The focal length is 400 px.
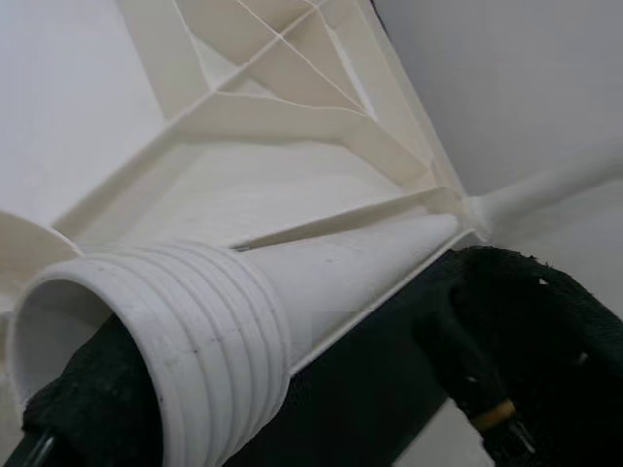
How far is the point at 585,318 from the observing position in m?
0.065

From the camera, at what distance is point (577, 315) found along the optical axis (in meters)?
0.065

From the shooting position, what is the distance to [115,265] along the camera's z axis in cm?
6.2

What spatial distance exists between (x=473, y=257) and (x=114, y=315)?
77 millimetres

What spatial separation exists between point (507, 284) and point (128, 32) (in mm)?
164

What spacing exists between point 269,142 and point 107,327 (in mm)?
126

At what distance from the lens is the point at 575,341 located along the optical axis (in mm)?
63

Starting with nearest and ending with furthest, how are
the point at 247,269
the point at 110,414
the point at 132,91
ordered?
the point at 110,414, the point at 247,269, the point at 132,91

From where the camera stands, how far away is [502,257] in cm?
8.7

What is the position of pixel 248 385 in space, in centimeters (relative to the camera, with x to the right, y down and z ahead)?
(-1.1, 2.6, 6.6)

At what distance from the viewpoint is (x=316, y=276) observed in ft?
0.351

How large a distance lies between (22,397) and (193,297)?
35 millimetres

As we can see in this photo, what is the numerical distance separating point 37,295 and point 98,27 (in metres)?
0.126

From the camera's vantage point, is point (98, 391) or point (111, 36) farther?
point (111, 36)

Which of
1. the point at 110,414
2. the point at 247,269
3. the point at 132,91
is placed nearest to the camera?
the point at 110,414

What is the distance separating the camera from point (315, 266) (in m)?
0.110

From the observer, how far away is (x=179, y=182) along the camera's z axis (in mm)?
136

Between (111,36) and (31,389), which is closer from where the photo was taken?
(31,389)

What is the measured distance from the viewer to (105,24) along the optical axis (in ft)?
0.495

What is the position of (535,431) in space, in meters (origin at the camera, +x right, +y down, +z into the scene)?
(0.037, 0.034, 0.067)

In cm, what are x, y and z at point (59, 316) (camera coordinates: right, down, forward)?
(-4.3, 1.5, 6.7)

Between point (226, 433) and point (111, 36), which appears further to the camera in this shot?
point (111, 36)

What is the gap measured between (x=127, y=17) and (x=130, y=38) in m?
0.011
